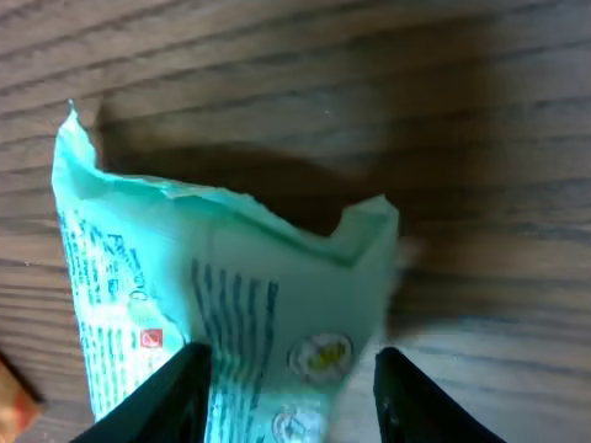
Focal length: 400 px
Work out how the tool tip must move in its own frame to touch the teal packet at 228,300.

left 0.6 inches, then up 0.7 inches, then forward 0.0 inches

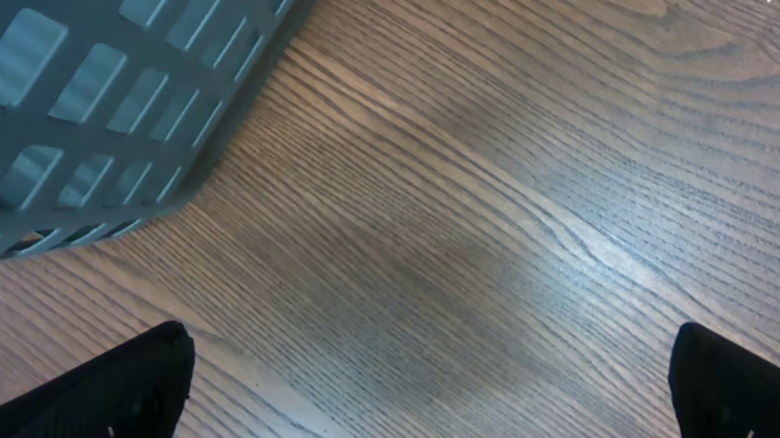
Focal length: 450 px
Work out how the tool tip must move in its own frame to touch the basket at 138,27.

left 3.5 inches, then up 2.2 inches, then forward 3.0 inches

